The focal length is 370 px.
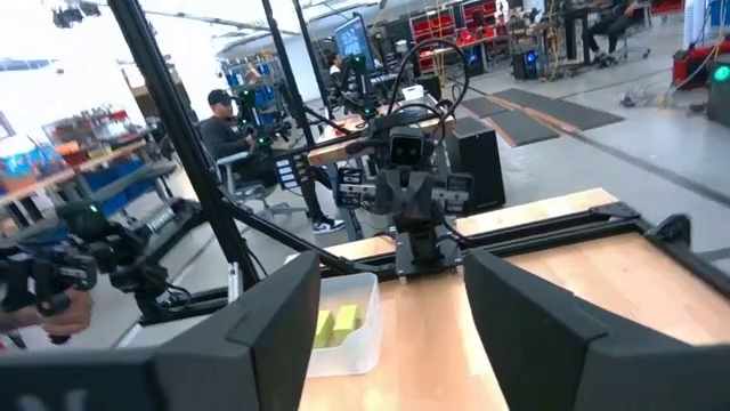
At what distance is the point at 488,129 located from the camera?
2418 mm

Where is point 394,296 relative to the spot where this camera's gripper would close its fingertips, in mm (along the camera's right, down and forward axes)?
(44, 152, 548)

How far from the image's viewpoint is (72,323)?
0.606 meters

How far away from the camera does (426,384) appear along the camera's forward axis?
471 mm

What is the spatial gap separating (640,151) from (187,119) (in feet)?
10.769

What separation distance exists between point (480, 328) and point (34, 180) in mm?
4000

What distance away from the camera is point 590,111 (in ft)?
12.748

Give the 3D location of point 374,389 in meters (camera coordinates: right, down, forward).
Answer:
(0.015, 0.251, 0.486)

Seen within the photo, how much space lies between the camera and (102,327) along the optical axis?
2.584 metres

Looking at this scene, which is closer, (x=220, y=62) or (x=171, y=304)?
(x=171, y=304)

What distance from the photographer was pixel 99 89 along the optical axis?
4568 mm

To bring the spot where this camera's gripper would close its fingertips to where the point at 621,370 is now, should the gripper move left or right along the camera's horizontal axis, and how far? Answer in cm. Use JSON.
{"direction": "right", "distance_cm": 2.6}

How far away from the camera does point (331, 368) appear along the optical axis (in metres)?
0.518

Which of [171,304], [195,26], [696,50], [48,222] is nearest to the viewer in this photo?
[171,304]

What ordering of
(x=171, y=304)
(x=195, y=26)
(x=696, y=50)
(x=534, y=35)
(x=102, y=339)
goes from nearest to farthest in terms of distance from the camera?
(x=171, y=304) → (x=102, y=339) → (x=696, y=50) → (x=195, y=26) → (x=534, y=35)

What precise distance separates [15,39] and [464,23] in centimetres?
554.3

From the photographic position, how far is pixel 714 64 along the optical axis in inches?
114.78

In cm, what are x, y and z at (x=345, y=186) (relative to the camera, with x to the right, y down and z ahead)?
(-2.6, -2.0, 51.7)

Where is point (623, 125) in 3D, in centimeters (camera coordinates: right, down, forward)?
(240.4, -70.4, 335.3)

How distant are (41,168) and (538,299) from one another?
162.89 inches

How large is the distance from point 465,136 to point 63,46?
15.913ft

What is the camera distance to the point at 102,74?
4.583m

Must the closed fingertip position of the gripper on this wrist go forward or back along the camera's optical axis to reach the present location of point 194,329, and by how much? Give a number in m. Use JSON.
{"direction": "back", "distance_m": 0.048}

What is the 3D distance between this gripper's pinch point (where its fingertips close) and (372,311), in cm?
43.9

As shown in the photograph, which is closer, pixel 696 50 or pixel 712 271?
pixel 712 271

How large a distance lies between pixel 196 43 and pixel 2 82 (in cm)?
202.9

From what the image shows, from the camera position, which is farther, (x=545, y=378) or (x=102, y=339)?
(x=102, y=339)
